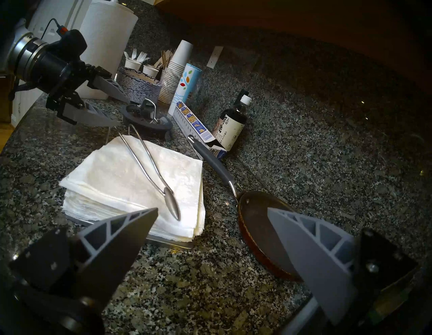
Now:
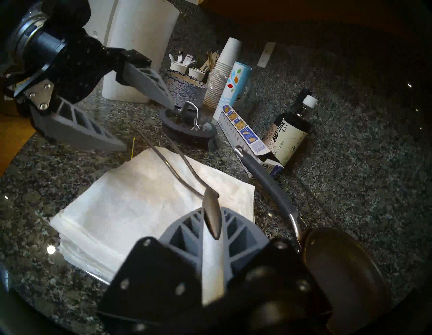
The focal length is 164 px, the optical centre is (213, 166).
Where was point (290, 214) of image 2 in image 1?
[229, 181]
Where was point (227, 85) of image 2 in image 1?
[180, 84]
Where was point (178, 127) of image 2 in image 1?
[138, 121]
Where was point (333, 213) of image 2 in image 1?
[267, 185]
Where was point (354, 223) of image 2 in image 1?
[283, 191]
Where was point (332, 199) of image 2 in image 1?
[266, 174]
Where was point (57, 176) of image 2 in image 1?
[45, 162]
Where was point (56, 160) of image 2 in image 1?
[40, 150]
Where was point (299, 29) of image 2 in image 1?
[242, 36]
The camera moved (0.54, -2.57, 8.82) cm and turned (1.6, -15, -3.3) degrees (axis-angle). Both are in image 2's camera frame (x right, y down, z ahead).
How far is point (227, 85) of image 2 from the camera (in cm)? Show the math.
In image 1: (180, 84)
Lens distortion: small
Corrected for the turn = (180, 84) rotated by (-1.6, 15, 3.3) degrees = (228, 90)
Disparity in y = 90 − 85 = 5 px, too small to triangulate
Estimated depth ≈ 55.9 cm
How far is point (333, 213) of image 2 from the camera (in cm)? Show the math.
In image 1: (267, 185)
Lens distortion: too large to triangulate
Estimated depth ≈ 35.7 cm
